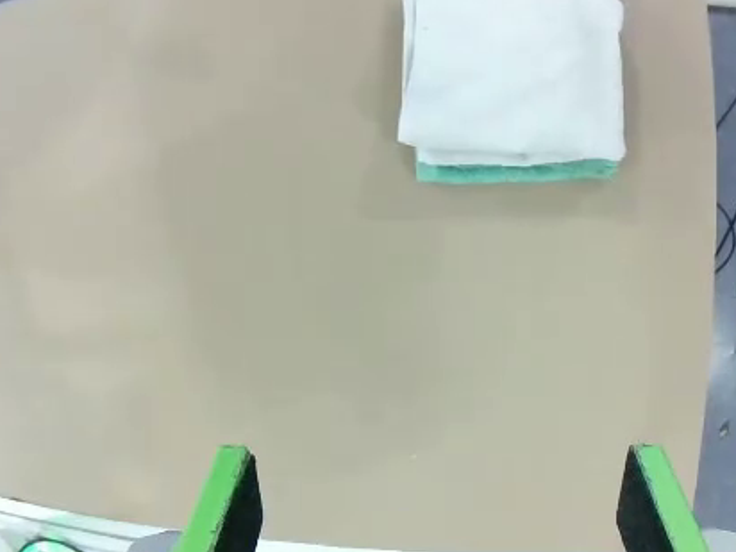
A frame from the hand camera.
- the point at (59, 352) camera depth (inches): 26
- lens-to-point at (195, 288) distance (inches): 24
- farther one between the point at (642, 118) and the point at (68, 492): point at (68, 492)
